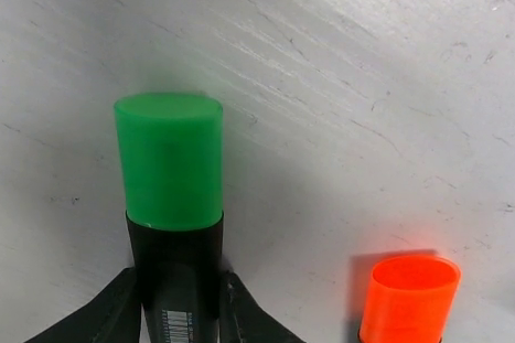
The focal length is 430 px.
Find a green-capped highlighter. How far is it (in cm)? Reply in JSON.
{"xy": [169, 132], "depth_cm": 10.0}
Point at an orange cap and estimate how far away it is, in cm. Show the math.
Position in the image: (411, 287)
Edges: (367, 294), (448, 311)
Size in pixels = √((448 - 367)² + (311 - 294)²) = 83 px
Actual size ≈ 2.6 cm
Distance from the camera = focal length · actual size / size in pixels = 430 · 2.6 / 83 = 13.5 cm
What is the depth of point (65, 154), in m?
0.122
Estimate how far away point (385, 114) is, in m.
0.112
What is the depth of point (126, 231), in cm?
13.8
